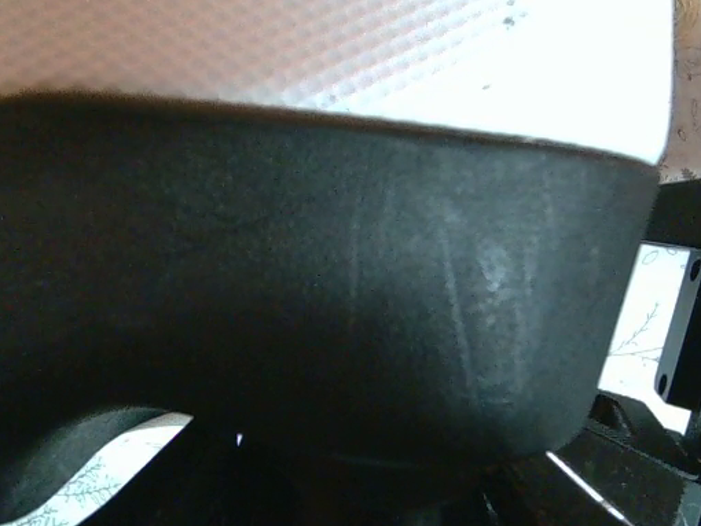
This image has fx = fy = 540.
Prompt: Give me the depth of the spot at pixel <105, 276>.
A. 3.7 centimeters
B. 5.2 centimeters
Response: B.

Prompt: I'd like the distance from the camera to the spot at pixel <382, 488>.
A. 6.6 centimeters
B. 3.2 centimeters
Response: A.

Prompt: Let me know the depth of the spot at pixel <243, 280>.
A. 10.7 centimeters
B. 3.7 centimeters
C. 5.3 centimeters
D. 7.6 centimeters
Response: C.

